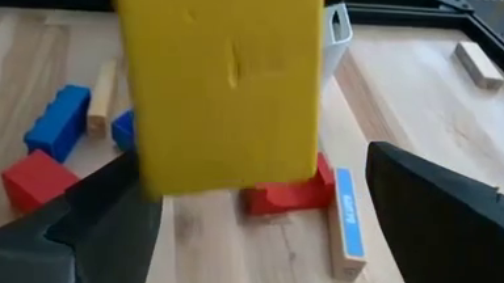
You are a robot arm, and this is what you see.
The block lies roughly 5.6 centimetres from the fingertips.
